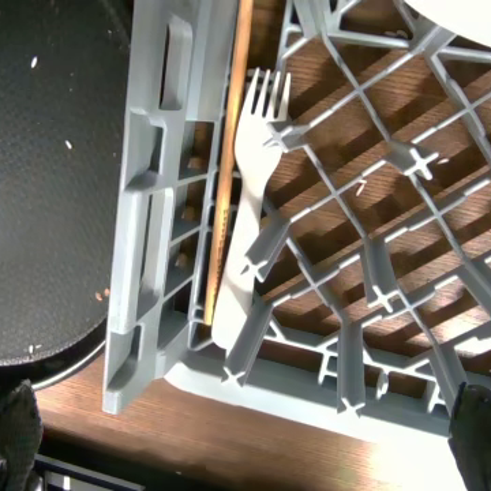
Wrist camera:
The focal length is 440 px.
how much distance between gripper fingers and the grey plastic rack at pixel (157, 349)
In centimetres, please. Tell me briefly. -> That's about 15.9 cm.
how much distance between gripper fingers and the white plastic fork
In centimetres, please. Tell me briefly. -> That's about 16.3 cm.
